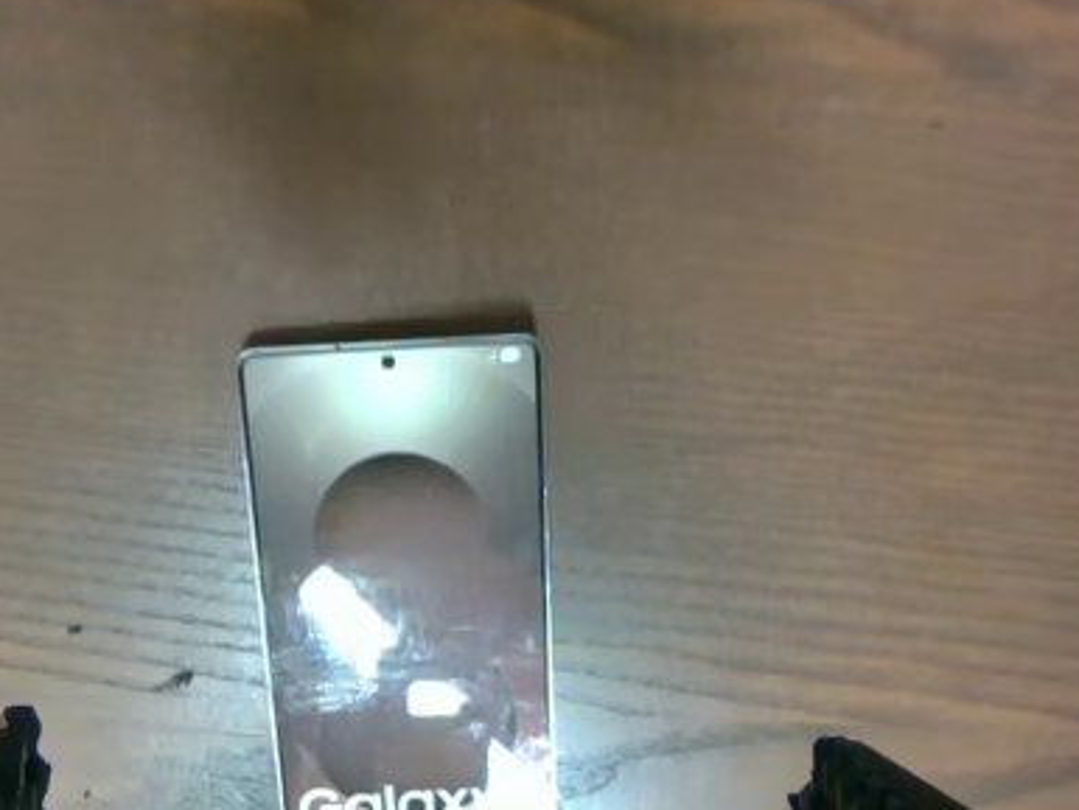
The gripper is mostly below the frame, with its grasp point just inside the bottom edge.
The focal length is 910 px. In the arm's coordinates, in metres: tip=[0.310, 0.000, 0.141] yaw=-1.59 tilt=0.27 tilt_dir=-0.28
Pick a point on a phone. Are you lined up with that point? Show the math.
Phone: at (393, 424)
Spot straight below the gripper: (407, 487)
Gap right in the image ≈ -0.004 m
Gap up in the image ≈ 0.017 m
Image right, in the arm's axes = (cos(yaw), sin(yaw)) = (cos(-1.59), sin(-1.59)) = (-0.019, -1.000)
Image up, in the arm's axes = (-sin(yaw), cos(yaw)) = (1.000, -0.019)
Move = gap right · image right + gap up · image up = -0.004 · (-0.019, -1.000) + 0.017 · (1.000, -0.019) = (0.017, 0.004) m
Goal = tip + move = (0.310, 0.000) + (0.017, 0.004) = (0.327, 0.004) m
Length of the move = √(0.017² + 0.004²) = 0.017 m
Lined up (within 0.02 m)? 0.017 < 0.02, so yes
